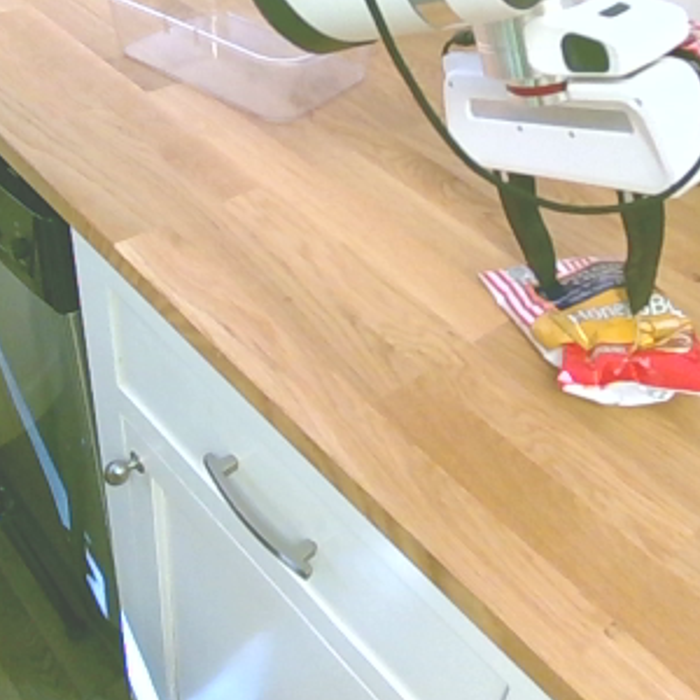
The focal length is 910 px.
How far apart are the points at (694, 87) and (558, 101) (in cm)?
8.3
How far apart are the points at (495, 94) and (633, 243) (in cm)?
13.4
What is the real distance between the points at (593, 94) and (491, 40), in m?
0.071
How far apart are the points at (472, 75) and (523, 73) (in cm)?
7.7
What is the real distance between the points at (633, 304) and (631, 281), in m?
0.018
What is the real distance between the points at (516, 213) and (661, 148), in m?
0.159
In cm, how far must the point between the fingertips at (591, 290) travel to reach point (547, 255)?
4.4
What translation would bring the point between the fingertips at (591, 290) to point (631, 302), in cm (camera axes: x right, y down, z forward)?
1.6, 0.6, -4.3
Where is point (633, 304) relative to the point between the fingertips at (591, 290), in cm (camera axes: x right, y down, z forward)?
1.8, 0.7, -4.4
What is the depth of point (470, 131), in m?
0.648
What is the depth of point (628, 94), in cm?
51.1
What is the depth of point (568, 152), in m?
0.580
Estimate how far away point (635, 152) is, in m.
0.536
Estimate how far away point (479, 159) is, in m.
0.654
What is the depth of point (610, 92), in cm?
51.9
